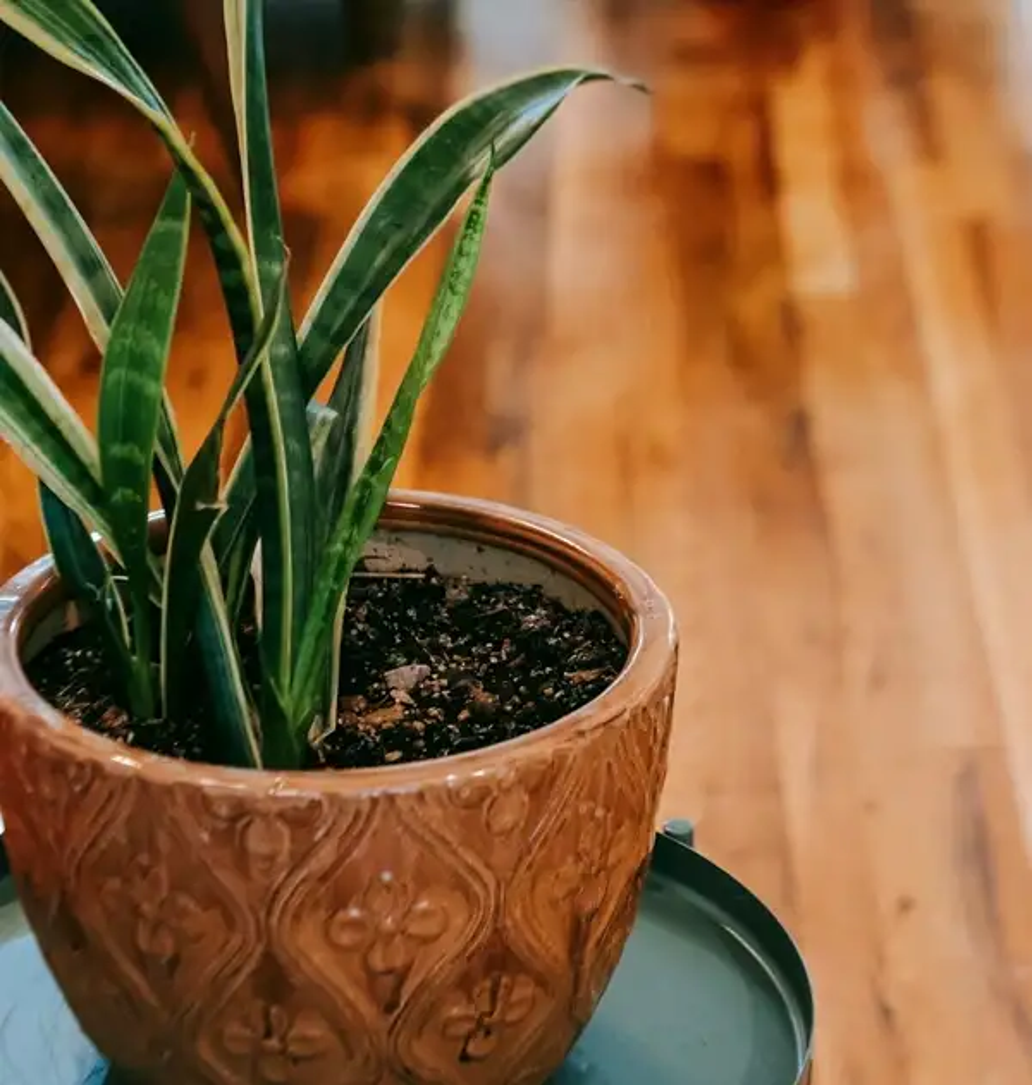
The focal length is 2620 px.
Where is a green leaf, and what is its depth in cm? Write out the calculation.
Pixel: (382, 468)
Endpoints: (294, 726), (491, 174)
Apparent size = sqrt((491 - 294)^2 + (726 - 174)^2) = 586 px
Physical size ≈ 20.0 cm
Distance from the camera = focal length * physical size / apparent size = 2620 * 20.0 / 586 = 89.4 cm
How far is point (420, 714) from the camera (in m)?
0.960
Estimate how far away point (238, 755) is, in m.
0.921
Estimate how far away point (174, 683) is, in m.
0.941
